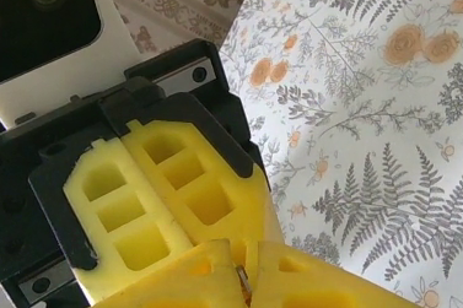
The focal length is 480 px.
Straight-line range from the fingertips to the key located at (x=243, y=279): 0.017 meters.
